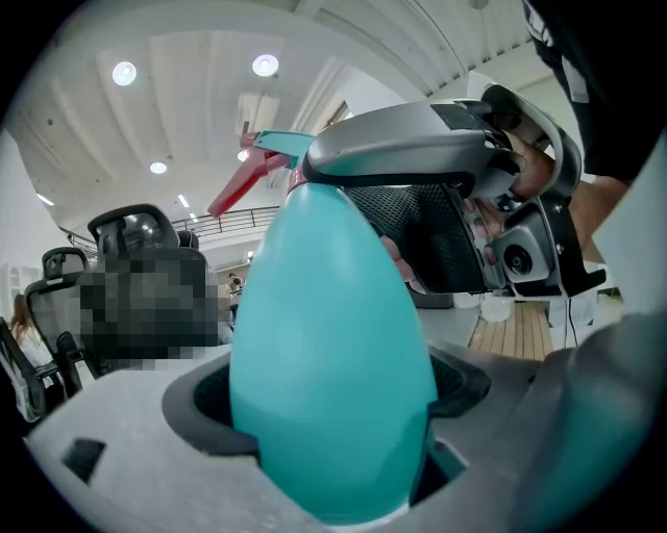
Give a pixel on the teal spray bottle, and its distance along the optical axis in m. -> <335, 312>, 0.06 m
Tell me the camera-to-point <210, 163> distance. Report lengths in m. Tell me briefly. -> I'd say 4.17 m.
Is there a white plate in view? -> No
